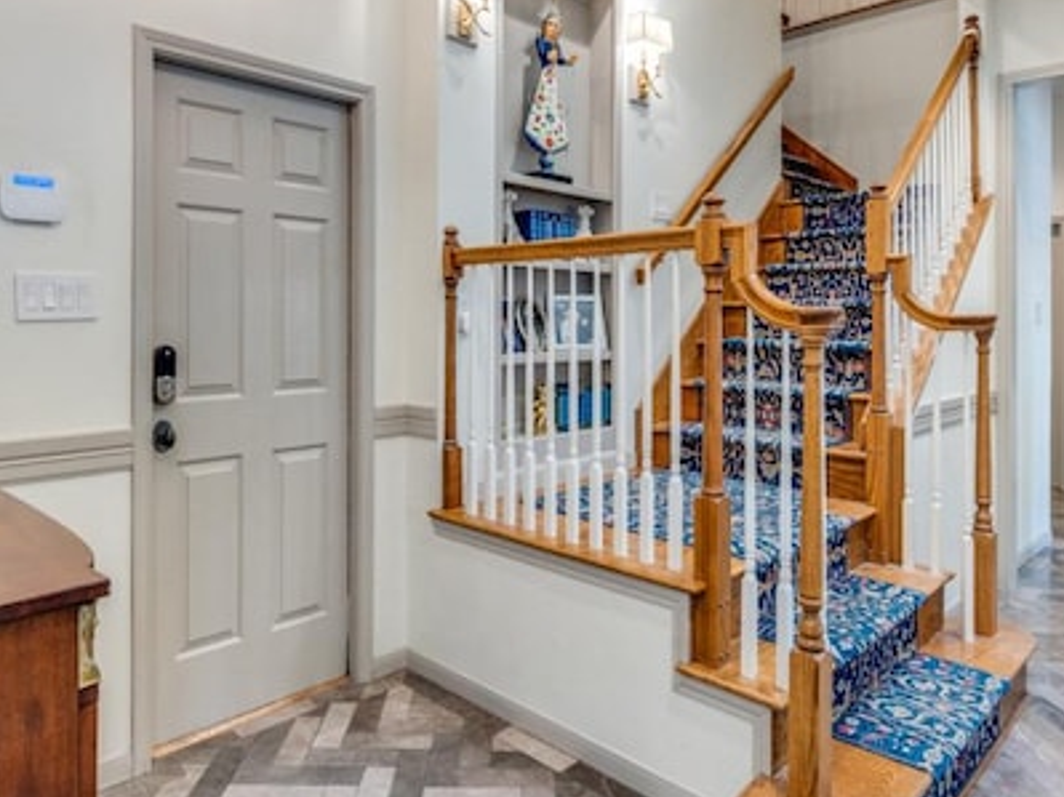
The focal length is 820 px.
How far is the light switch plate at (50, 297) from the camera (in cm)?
211.1
